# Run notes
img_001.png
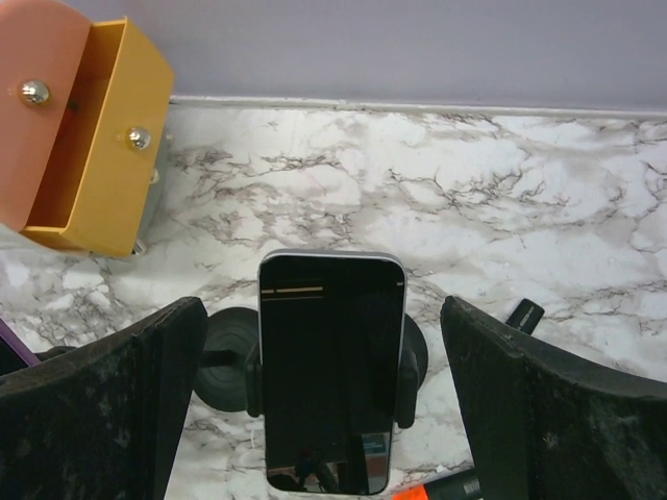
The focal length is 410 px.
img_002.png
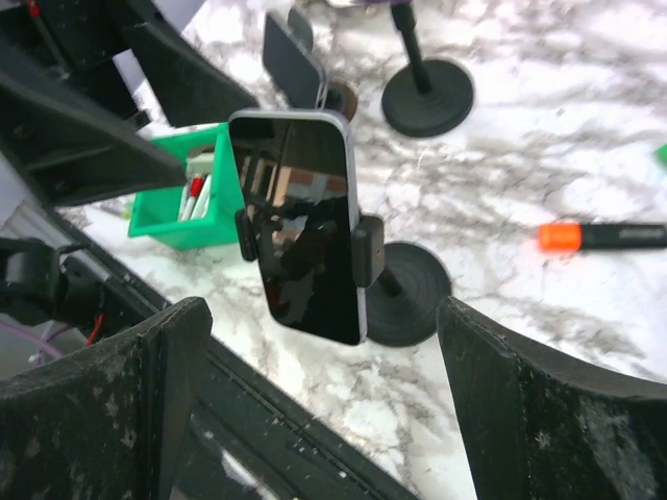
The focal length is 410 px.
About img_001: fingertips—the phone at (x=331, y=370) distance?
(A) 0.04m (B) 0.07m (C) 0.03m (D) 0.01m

(B) 0.07m

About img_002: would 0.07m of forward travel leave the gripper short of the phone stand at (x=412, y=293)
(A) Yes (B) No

(A) Yes

